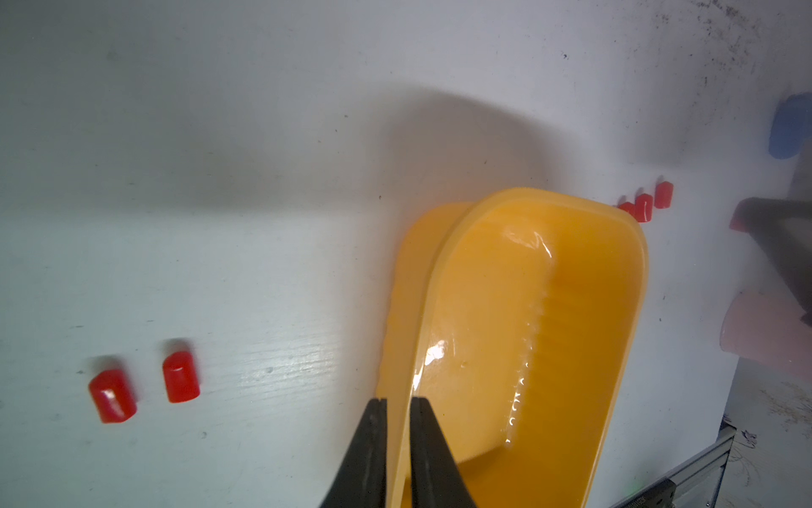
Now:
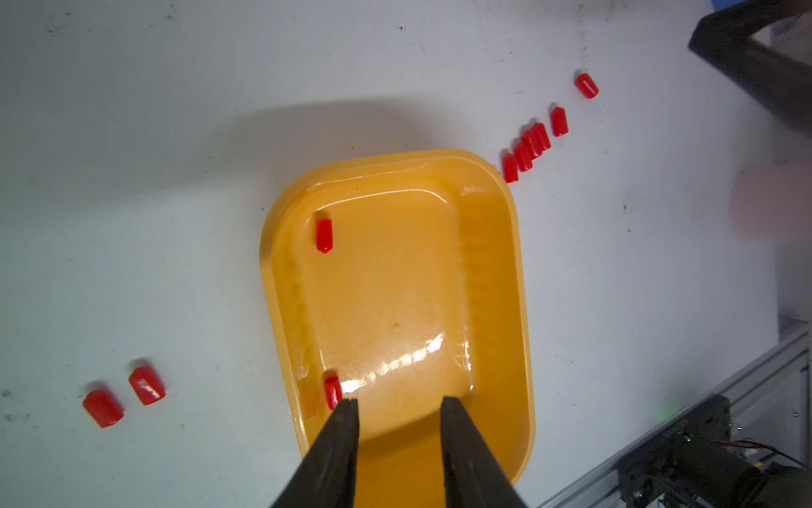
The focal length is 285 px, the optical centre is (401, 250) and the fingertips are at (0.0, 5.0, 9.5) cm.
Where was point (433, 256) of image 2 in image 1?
[517, 300]
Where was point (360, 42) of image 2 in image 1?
[526, 53]
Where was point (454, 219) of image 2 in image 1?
[548, 268]
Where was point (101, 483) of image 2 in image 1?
[74, 494]
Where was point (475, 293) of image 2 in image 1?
[544, 348]
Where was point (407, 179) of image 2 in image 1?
[529, 217]
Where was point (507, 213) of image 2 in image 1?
[636, 285]
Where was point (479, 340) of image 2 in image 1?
[532, 397]
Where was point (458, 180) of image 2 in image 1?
[585, 236]
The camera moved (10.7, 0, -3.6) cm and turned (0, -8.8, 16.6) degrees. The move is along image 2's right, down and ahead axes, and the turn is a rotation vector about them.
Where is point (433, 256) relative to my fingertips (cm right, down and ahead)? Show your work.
Same point in image 1: (517, 300)
Lens distortion: small
With the camera's turn undone = (517, 300) rotated by (0, 8.8, -16.6) degrees = (582, 259)
Disparity in x = 582 - 433 = 149 px
Pixels from centre = 582 - 401 = 181 px
Depth = (focal length · move right - pixels from centre · move ahead) / disparity = (285 · 10.7 - 181 · (-3.6)) / 149 = (3049.5 - (-651.6)) / 149 = 3701.1 / 149 = 24.8 cm
Right of the camera = (x - centre x) · depth / focal length = (433 - 401) · 24.8 / 285 = 2.8 cm
Down from the camera = (y - centre y) · depth / focal length = (256 - 250) · 24.8 / 285 = 0.5 cm
Offset = (right, down, depth) - fingertips = (2.8, 0.5, 24.8) - (0.0, 5.0, 9.5) = (2.8, -4.5, 15.3) cm
If I closed now, would that point be between the fingertips? no
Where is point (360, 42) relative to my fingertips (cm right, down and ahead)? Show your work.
Same point in image 1: (526, 53)
Lens distortion: small
With the camera's turn undone = (526, 53) rotated by (0, 8.8, -16.6) degrees = (513, 4)
Disparity in x = 513 - 360 = 153 px
Pixels from centre = 513 - 401 = 112 px
Depth = (focal length · move right - pixels from centre · move ahead) / disparity = (285 · 10.7 - 112 · (-3.6)) / 153 = (3049.5 - (-403.2)) / 153 = 3452.7 / 153 = 22.6 cm
Right of the camera ≈ -3.3 cm
Down from the camera ≈ -15.5 cm
Offset = (right, down, depth) - fingertips = (-3.3, -15.5, 22.6) - (0.0, 5.0, 9.5) = (-3.3, -20.5, 13.1) cm
If I closed now, would that point be between the fingertips? no
